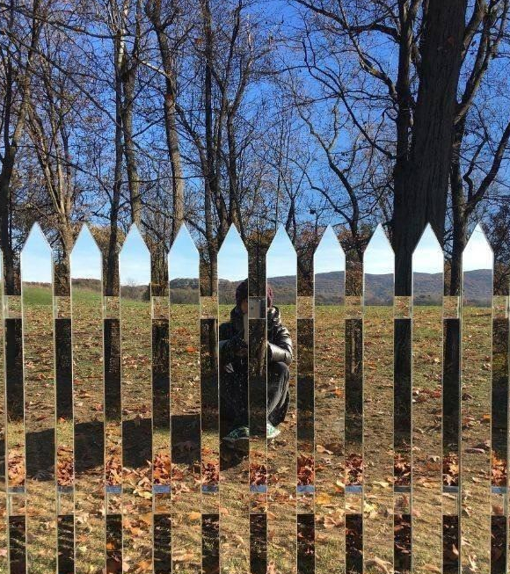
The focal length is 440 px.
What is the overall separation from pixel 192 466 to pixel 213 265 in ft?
4.73

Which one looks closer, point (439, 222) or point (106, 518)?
point (106, 518)

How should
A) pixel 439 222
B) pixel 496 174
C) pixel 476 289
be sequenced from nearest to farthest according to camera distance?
1. pixel 476 289
2. pixel 439 222
3. pixel 496 174

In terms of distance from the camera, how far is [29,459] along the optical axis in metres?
2.75

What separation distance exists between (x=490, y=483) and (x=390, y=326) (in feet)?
3.68

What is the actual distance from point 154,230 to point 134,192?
40cm

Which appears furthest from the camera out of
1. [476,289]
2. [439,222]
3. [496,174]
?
[496,174]

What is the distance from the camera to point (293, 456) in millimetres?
3020

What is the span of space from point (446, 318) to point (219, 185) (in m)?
2.04

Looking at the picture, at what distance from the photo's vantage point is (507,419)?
2587 millimetres

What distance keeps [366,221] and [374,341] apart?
1424 millimetres

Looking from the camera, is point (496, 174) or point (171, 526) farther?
point (496, 174)

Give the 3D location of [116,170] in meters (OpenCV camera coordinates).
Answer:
(-1.18, -1.00, 3.76)

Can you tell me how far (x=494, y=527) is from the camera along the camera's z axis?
2831mm

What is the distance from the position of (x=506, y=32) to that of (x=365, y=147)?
5.97 ft

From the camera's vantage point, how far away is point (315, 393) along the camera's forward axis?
8.89 feet

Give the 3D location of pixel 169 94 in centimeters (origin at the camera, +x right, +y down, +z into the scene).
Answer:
(-71, -160, 366)

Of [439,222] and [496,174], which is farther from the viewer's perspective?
[496,174]

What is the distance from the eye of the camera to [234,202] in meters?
3.61

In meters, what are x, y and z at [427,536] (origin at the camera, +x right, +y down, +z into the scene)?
(1.12, 1.61, 2.81)

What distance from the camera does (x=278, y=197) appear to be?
361cm

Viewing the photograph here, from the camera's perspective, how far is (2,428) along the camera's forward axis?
9.02ft

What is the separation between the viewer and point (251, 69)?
3.74m
